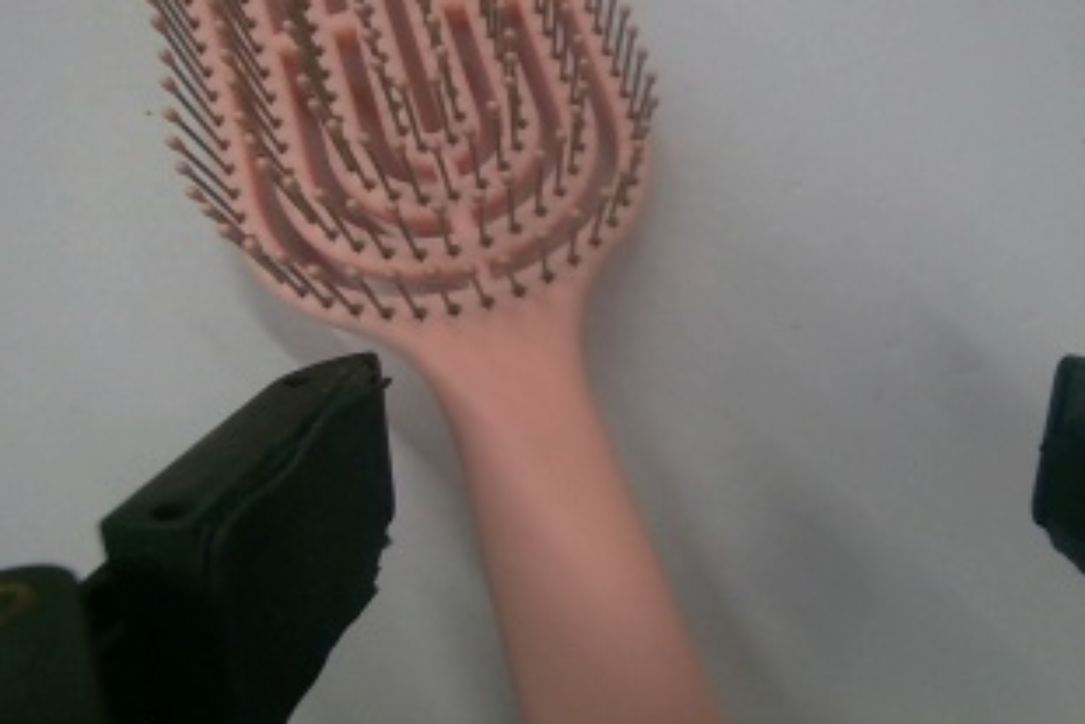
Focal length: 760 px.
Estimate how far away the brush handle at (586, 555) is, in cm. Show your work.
Actual span: about 2.3 cm
Edges: (492, 591), (646, 533)
Span in pixels = sqrt((646 - 492)^2 + (591 - 533)^2) = 165 px
Distance = focal length * actual span / span in pixels = 760 * 2.3 / 165 = 10.6 cm
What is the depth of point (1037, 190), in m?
0.150
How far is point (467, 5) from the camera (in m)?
0.120
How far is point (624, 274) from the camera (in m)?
0.137
